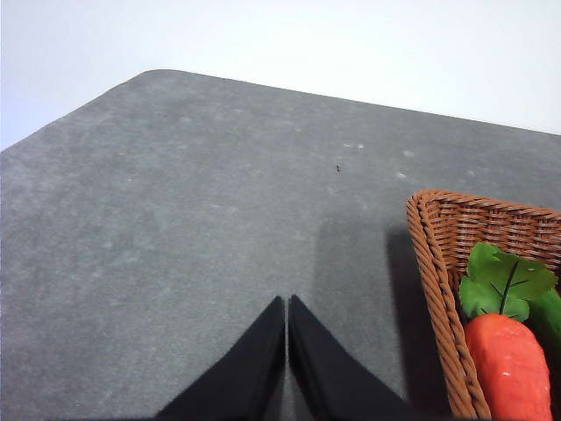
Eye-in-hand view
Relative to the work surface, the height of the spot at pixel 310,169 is 0 centimeters.
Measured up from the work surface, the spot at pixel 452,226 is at 4 centimeters.
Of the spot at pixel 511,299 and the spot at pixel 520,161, the spot at pixel 511,299 is higher.
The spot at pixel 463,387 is 7 centimeters above the work surface.
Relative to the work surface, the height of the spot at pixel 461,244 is 3 centimeters.
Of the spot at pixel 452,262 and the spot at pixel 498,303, the spot at pixel 452,262 is lower.
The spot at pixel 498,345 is 5 centimeters above the work surface.
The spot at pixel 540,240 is 5 centimeters above the work surface.
